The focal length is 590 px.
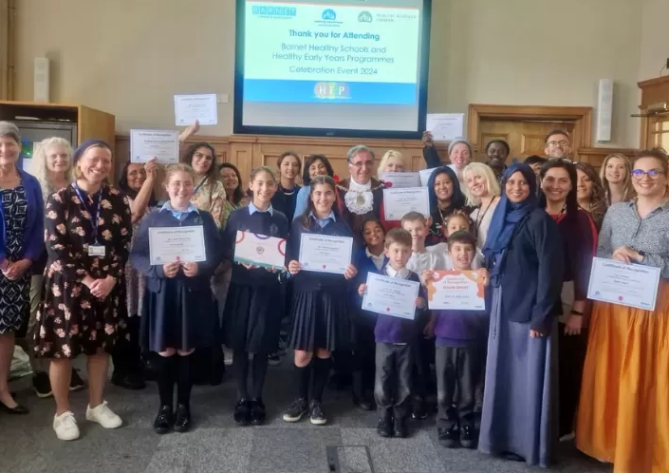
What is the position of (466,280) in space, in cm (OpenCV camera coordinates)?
(67, 22, 294)

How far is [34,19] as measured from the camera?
6133 mm

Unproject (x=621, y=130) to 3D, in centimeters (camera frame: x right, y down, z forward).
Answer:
(328, -121, 656)

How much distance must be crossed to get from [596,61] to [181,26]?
4572 mm

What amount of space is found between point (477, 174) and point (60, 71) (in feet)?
16.0

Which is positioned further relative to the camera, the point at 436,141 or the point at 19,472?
the point at 436,141

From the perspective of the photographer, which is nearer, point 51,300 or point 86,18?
point 51,300

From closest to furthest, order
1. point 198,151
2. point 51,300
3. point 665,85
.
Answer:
point 51,300 → point 198,151 → point 665,85

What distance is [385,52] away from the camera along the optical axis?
6.10 meters

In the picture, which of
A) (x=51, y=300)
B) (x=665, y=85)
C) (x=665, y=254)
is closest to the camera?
(x=665, y=254)

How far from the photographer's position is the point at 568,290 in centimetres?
302

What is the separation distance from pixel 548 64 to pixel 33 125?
526cm

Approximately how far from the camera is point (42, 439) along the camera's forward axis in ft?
10.5

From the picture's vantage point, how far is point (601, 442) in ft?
9.31

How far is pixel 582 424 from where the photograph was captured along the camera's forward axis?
290 cm

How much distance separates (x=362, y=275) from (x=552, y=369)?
1120 millimetres

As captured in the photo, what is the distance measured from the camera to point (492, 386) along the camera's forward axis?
113 inches

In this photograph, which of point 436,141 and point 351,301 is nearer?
point 351,301

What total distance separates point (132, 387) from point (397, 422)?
5.87 feet

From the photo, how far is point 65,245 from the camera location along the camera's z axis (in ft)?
9.85

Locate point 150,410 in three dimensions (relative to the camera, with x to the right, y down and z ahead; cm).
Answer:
(-110, 104, 356)

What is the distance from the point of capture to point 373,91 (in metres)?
6.16

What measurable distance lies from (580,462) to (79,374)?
3.23 meters
